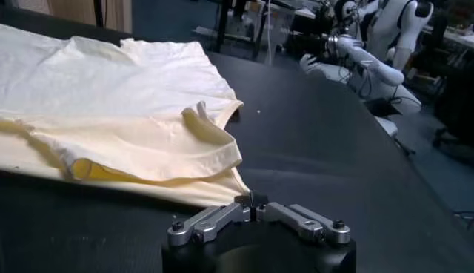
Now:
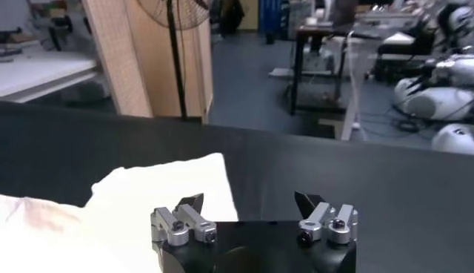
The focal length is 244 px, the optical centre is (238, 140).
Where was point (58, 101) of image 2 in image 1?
out of view
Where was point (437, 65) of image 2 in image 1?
[328, 39]
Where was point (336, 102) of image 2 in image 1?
hidden
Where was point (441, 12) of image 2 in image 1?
[337, 3]
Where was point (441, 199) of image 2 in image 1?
[310, 94]
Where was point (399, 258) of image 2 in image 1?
[284, 112]
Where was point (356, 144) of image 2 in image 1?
[267, 65]
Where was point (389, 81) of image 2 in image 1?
[296, 56]
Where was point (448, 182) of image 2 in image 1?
[315, 88]
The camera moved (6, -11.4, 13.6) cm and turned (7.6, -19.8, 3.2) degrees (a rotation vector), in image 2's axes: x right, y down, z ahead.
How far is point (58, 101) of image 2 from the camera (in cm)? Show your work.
Same point in image 1: out of view, so can't triangulate
Estimated depth ≈ 259.7 cm
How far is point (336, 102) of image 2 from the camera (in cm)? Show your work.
Same point in image 1: hidden, so can't triangulate
Estimated depth ≈ 252.5 cm
